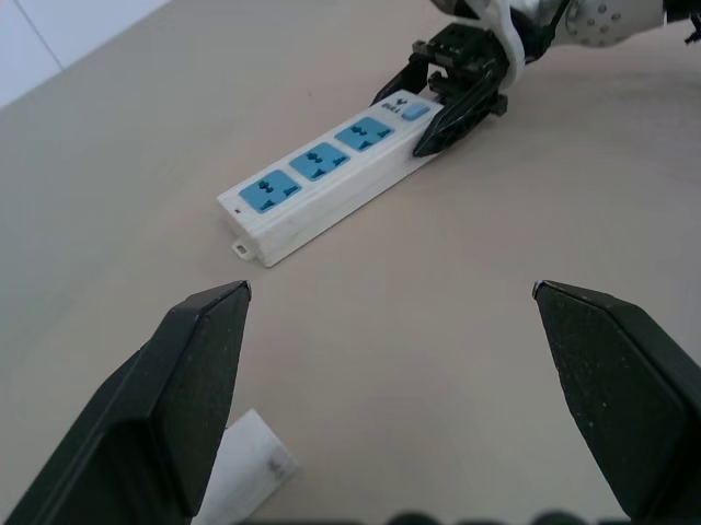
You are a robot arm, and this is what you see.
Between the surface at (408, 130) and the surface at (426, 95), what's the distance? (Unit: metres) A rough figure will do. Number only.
0.07
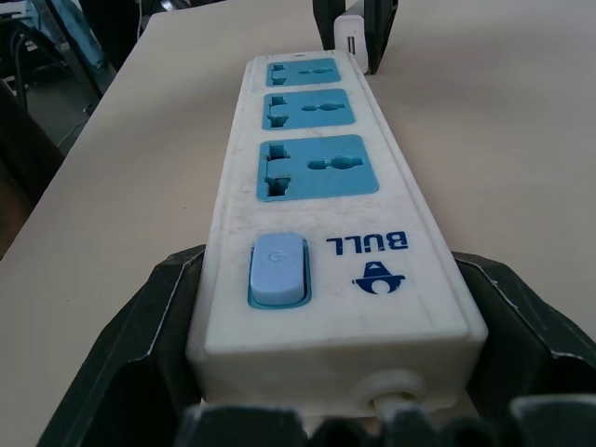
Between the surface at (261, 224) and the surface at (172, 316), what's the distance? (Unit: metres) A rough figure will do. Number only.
0.03
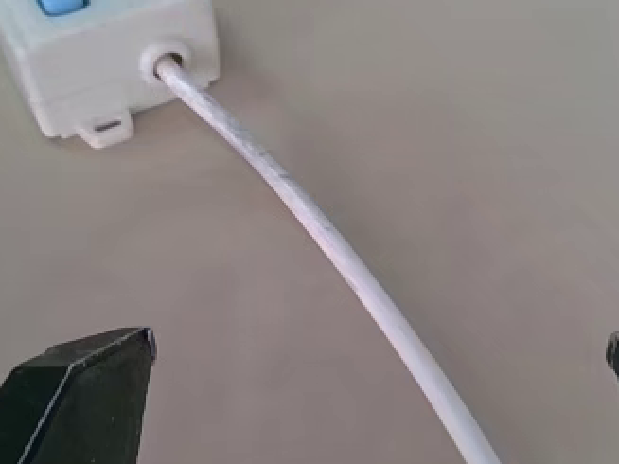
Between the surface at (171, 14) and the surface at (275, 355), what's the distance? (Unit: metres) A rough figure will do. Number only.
0.11
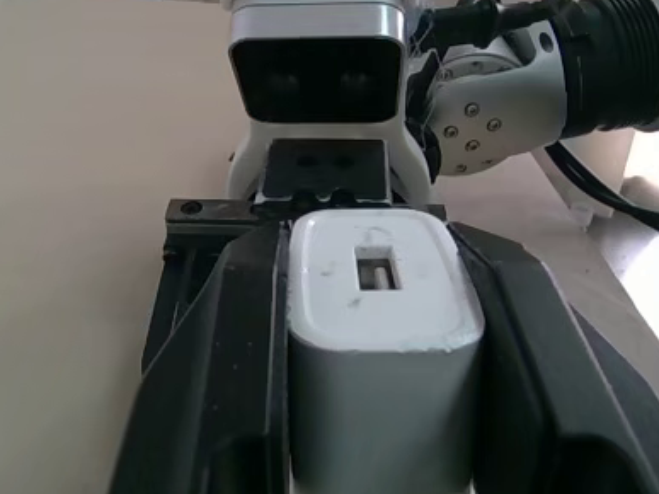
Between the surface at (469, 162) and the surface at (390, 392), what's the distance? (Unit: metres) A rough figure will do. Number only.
0.23
